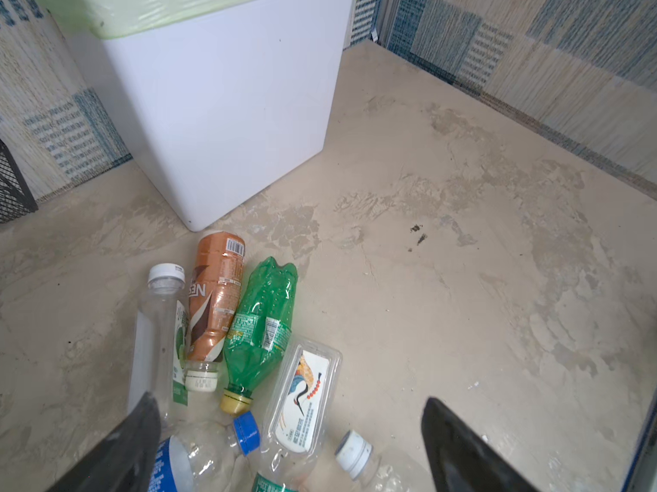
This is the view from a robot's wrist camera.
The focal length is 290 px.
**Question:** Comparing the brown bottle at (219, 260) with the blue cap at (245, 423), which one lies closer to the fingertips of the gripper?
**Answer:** the blue cap

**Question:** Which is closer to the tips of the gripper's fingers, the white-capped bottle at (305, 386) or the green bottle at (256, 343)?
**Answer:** the white-capped bottle

